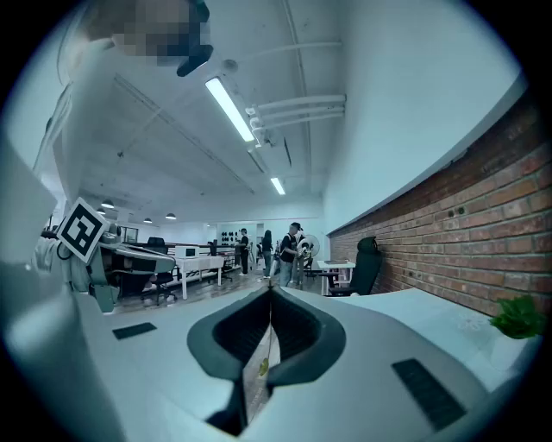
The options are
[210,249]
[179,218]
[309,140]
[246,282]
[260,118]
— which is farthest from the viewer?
[179,218]

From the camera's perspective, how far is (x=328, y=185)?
3363 mm

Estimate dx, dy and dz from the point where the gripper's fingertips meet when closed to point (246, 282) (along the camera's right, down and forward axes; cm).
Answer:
(-70.8, 150.4, 321.0)

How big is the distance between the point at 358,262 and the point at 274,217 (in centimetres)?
379.2

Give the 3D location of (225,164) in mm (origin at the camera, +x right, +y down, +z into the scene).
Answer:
(-1347, -1743, 3393)

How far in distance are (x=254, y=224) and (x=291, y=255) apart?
2.579m

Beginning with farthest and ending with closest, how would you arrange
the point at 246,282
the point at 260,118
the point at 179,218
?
the point at 179,218
the point at 246,282
the point at 260,118

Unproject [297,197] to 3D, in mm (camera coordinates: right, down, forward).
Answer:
(973, -1077, 4858)

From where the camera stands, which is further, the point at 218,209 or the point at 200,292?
the point at 218,209

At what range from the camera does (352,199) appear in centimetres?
160.6

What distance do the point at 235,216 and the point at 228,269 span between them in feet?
6.777

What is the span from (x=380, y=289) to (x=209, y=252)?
4.388 metres

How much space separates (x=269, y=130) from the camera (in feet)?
6.680

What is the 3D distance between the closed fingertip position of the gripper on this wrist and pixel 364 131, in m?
1.553

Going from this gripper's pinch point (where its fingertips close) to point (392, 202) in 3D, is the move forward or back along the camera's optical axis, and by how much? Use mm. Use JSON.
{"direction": "forward", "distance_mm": 779}

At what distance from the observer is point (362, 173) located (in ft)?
3.865

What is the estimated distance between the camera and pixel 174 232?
15.230 ft

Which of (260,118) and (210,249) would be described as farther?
(210,249)

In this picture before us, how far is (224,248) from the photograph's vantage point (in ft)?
14.438

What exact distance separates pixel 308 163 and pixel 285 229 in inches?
96.81

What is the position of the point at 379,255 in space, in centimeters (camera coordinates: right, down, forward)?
(94.8, 26.3, 94.0)

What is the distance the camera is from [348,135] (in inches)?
54.32

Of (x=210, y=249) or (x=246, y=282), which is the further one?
(x=210, y=249)

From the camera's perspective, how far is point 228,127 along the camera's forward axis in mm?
2148

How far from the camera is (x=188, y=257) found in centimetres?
246.4

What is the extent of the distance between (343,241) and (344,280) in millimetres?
1076

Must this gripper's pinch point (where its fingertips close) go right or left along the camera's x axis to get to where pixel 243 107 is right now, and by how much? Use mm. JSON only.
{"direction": "left", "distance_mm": 417}
